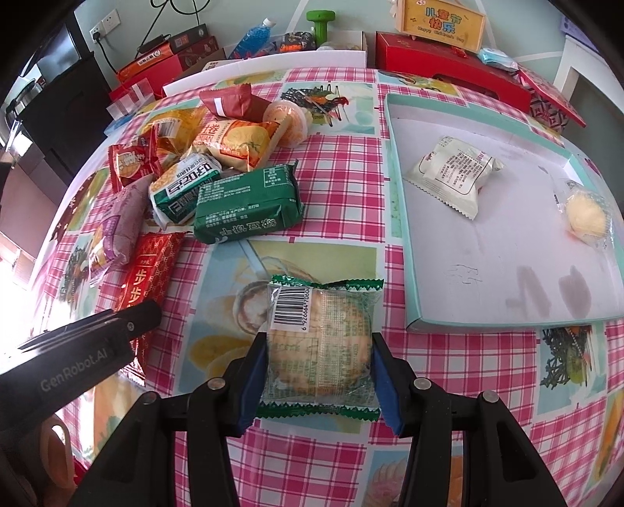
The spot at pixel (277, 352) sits 4.1 in from the camera.
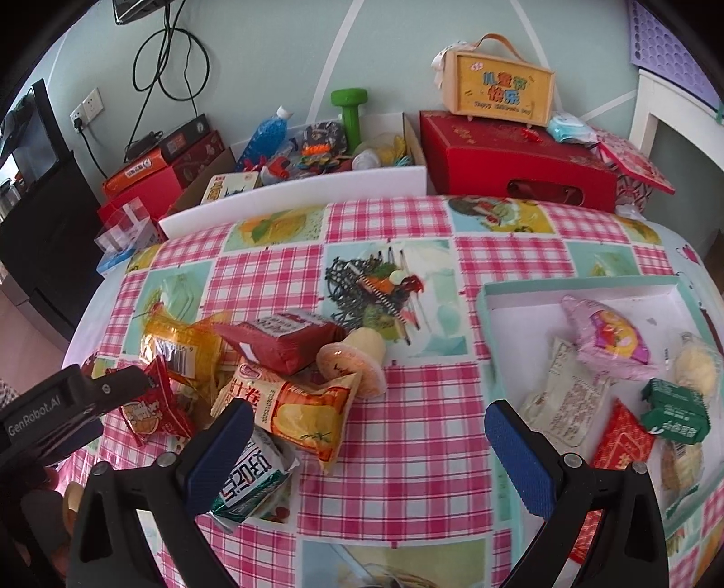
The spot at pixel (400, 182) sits 11.9 in from the camera.
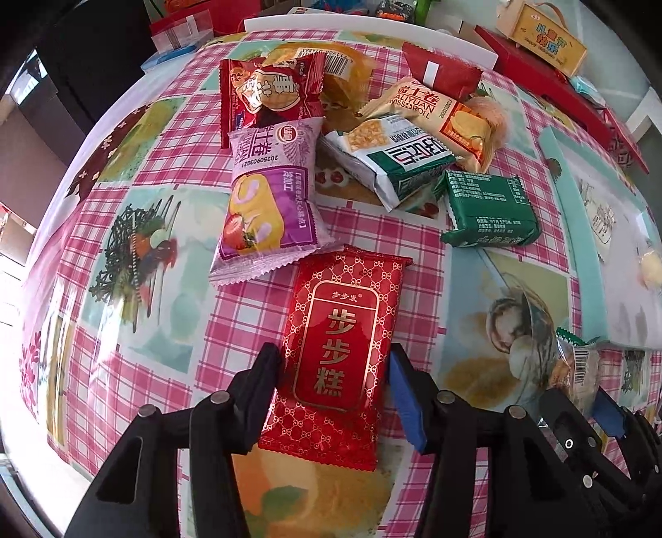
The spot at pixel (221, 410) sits 2.7 in from the camera.
